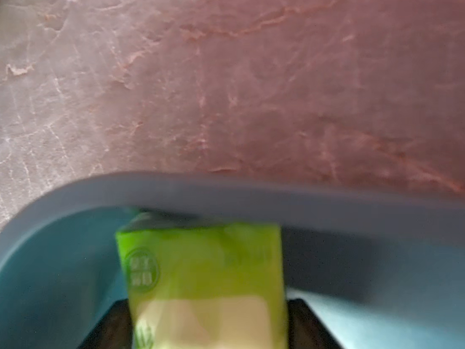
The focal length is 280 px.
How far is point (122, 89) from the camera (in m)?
0.122
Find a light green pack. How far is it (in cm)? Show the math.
Position in the image: (202, 270)
Edges: (132, 317), (286, 310)
Apparent size = √((286 - 132)² + (317 - 310)²) = 154 px
True size ≈ 4.7 cm
Distance from the camera = focal length × true size / apparent size = 280 × 4.7 / 154 = 8.5 cm
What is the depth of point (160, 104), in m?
0.118
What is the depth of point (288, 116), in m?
0.104
